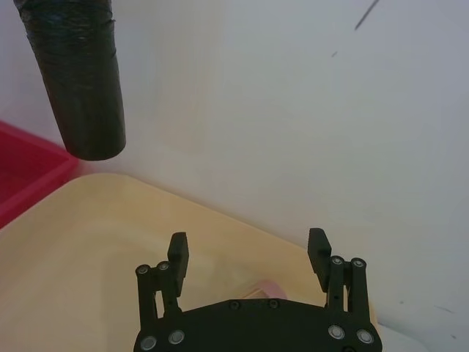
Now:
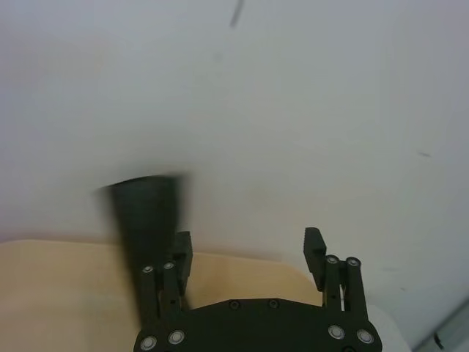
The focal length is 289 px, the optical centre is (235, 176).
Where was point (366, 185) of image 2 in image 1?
[447, 205]
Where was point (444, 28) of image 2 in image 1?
out of view
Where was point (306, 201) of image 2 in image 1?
[380, 206]
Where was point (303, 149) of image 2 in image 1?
[392, 153]
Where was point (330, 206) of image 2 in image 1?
[403, 217]
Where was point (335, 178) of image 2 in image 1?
[417, 190]
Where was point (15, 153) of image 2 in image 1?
[142, 101]
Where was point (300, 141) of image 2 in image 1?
[392, 145]
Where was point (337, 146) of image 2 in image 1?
[428, 157]
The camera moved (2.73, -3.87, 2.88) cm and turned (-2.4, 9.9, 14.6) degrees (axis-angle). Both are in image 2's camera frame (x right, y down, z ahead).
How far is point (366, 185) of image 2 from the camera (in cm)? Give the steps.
Match in image 1: (447, 205)
Lens distortion: small
Without the rotation = (447, 205) rotated by (2.4, -9.9, -14.6) degrees = (378, 148)
Shift in y = 148 - 185 = -37 px
Pixels from centre = 148 - 176 = -28 px
Depth = (focal length × move down - pixels from centre × move ahead) / shift = (289 × (-3.87) - (-28) × 2.88) / (-37) = (-1118.43 - (-80.64)) / (-37) = -1037.79 / (-37) = 28.0 cm
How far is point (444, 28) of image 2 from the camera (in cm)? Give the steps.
Match in image 1: out of view, so can't triangulate
Estimated depth ≈ 19.8 cm
